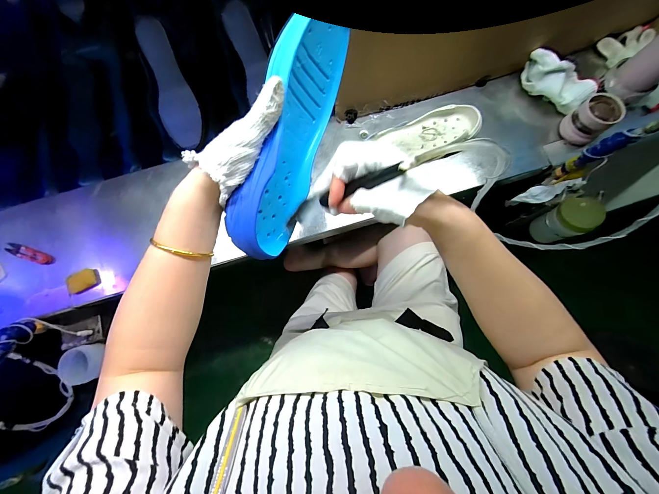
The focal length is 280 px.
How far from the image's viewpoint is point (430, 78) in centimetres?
57.7

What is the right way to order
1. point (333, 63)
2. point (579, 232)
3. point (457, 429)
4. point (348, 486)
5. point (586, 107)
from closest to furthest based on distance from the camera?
point (348, 486) → point (457, 429) → point (333, 63) → point (586, 107) → point (579, 232)

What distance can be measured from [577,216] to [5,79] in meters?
1.288

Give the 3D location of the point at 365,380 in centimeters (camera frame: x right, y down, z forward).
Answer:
(2.9, 10.7, 22.7)

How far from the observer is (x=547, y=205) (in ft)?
2.012

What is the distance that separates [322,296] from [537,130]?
1.895 ft

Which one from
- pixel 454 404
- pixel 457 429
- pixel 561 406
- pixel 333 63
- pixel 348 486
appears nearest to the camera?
pixel 348 486

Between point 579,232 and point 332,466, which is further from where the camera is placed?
point 579,232

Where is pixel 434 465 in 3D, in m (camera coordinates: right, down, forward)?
(0.055, 0.115, 0.149)

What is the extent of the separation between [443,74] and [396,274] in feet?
1.358

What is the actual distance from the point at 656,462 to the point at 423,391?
12.7cm

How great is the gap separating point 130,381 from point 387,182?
0.294m

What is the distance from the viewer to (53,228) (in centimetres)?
59.4

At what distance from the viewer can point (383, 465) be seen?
0.149 m

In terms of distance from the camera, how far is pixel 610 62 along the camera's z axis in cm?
60.3

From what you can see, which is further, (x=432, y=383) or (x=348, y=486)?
(x=432, y=383)

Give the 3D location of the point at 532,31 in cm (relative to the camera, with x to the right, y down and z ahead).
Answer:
(36.5, -38.8, 51.1)

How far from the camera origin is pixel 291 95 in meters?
0.301

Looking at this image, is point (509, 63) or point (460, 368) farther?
point (509, 63)

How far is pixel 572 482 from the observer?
0.152m

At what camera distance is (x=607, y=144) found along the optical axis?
1.464ft

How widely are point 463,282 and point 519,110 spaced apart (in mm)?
510

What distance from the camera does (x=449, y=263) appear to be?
0.988 ft
